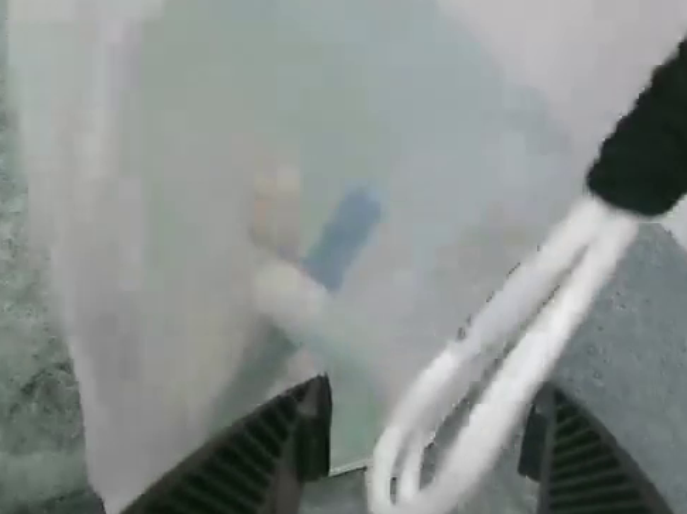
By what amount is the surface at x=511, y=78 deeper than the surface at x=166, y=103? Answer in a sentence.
The surface at x=511, y=78 is 8.3cm farther back.
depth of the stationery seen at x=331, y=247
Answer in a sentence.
The stationery seen at x=331, y=247 sits about 30.8cm away.
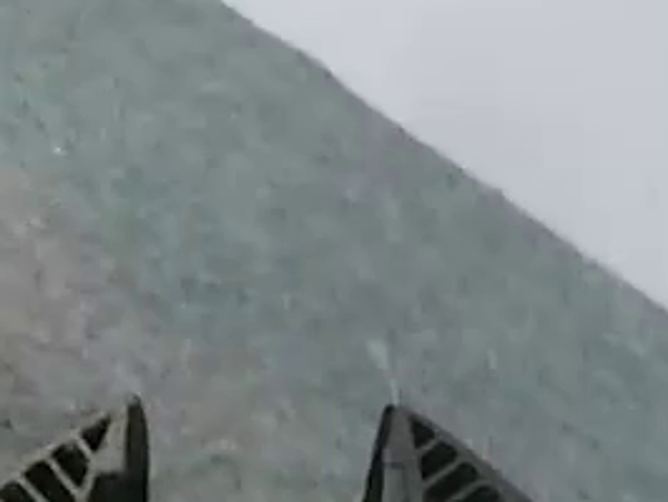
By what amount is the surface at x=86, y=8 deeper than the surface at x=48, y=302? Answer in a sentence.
The surface at x=86, y=8 is 12.4cm farther back.
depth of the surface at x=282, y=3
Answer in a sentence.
The surface at x=282, y=3 sits about 51.1cm away.
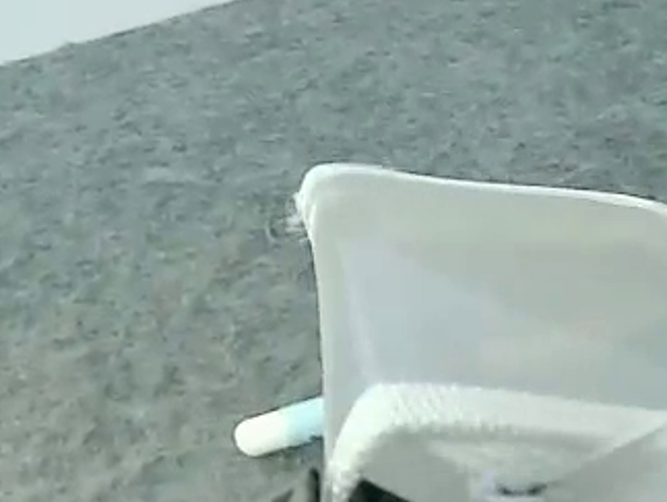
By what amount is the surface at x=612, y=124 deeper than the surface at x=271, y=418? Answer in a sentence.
The surface at x=612, y=124 is 5.5cm farther back.
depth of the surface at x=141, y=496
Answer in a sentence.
The surface at x=141, y=496 sits about 25.9cm away.
